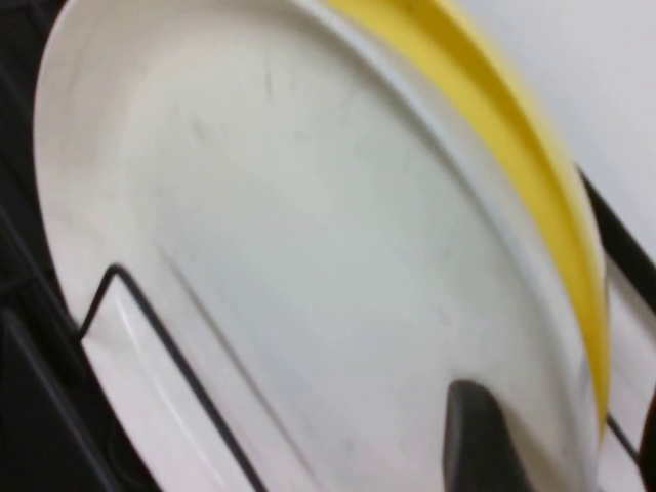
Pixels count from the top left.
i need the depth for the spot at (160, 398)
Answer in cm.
21.7
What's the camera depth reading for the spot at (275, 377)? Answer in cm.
17.6
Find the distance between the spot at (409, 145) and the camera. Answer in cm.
11.3
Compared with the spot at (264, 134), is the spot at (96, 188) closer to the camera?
no
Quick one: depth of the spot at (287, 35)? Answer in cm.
12.4
